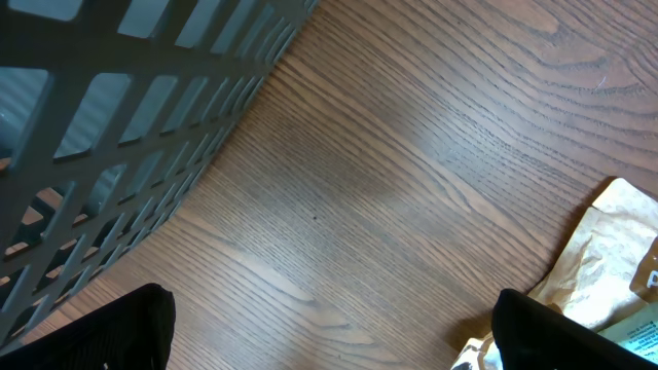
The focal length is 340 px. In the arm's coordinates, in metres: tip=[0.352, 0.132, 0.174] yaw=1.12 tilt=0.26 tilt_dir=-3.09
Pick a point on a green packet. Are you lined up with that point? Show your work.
Green packet: at (631, 333)
Where the gripper would land: (358, 177)
Error right in the picture ≈ 0.184 m
Error up in the picture ≈ -0.088 m
Picture right, in the arm's axes = (cos(yaw), sin(yaw)) = (cos(1.12), sin(1.12)) = (0.436, 0.900)
Picture up, in the arm's axes = (-sin(yaw), cos(yaw)) = (-0.900, 0.436)
Move = error right · picture right + error up · picture up = 0.184 · (0.436, 0.900) + (-0.088) · (-0.900, 0.436) = (0.159, 0.127) m
New position = tip + move = (0.352, 0.132) + (0.159, 0.127) = (0.511, 0.259) m
Distance to move = √(0.159² + 0.127²) = 0.203 m
Lined up (within 0.02 m)? 0.203 ≥ 0.02, so no
